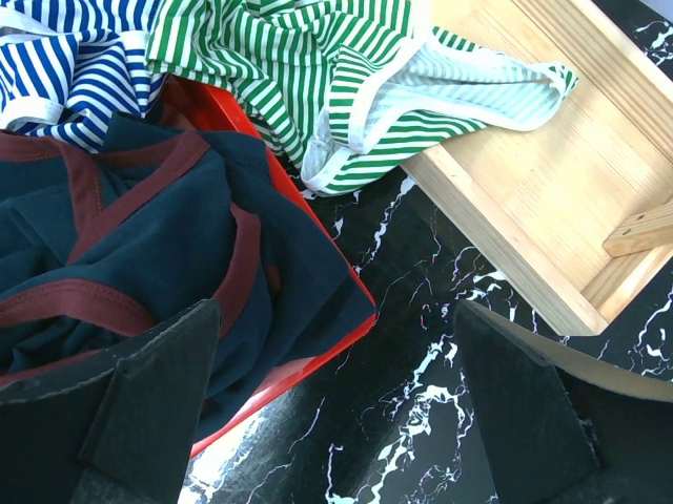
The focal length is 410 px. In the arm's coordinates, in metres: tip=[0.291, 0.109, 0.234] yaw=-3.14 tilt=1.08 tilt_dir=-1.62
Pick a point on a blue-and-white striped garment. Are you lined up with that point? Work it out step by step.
Blue-and-white striped garment: pixel (74, 68)
Where the gripper would land if it went straight down: (319, 325)
Error right in the picture ≈ -0.160 m
Error up in the picture ≈ 0.162 m
Picture right, in the arm's axes = (cos(yaw), sin(yaw)) = (cos(-3.14), sin(-3.14)) = (-1.000, -0.002)
Picture up, in the arm's axes = (-sin(yaw), cos(yaw)) = (0.002, -1.000)
Move = error right × picture right + error up × picture up = -0.160 × (-1.000, -0.002) + 0.162 × (0.002, -1.000) = (0.160, -0.162) m
Goal = tip + move = (0.291, 0.109) + (0.160, -0.162) = (0.451, -0.053) m
Distance to move = √(0.160² + (-0.162)²) = 0.228 m
Lined up (within 0.02 m)? 0.228 ≥ 0.02, so no
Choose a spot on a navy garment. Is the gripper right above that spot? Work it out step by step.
Navy garment: pixel (120, 238)
Where the gripper would land if it went straight down: (319, 325)
Error right in the picture ≈ -0.102 m
Error up in the picture ≈ 0.039 m
Picture right, in the arm's axes = (cos(yaw), sin(yaw)) = (cos(-3.14), sin(-3.14)) = (-1.000, -0.002)
Picture up, in the arm's axes = (-sin(yaw), cos(yaw)) = (0.002, -1.000)
Move = error right × picture right + error up × picture up = -0.102 × (-1.000, -0.002) + 0.039 × (0.002, -1.000) = (0.102, -0.039) m
Goal = tip + move = (0.291, 0.109) + (0.102, -0.039) = (0.393, 0.070) m
Distance to move = √(0.102² + (-0.039)²) = 0.109 m
Lined up (within 0.02 m)? 0.109 ≥ 0.02, so no
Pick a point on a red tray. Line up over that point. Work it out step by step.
Red tray: pixel (211, 109)
Where the gripper would land if it went straight down: (319, 325)
Error right in the picture ≈ -0.083 m
Error up in the picture ≈ 0.167 m
Picture right, in the arm's axes = (cos(yaw), sin(yaw)) = (cos(-3.14), sin(-3.14)) = (-1.000, -0.002)
Picture up, in the arm's axes = (-sin(yaw), cos(yaw)) = (0.002, -1.000)
Move = error right × picture right + error up × picture up = -0.083 × (-1.000, -0.002) + 0.167 × (0.002, -1.000) = (0.083, -0.167) m
Goal = tip + move = (0.291, 0.109) + (0.083, -0.167) = (0.374, -0.058) m
Distance to move = √(0.083² + (-0.167)²) = 0.186 m
Lined up already (within 0.02 m)? 0.186 ≥ 0.02, so no
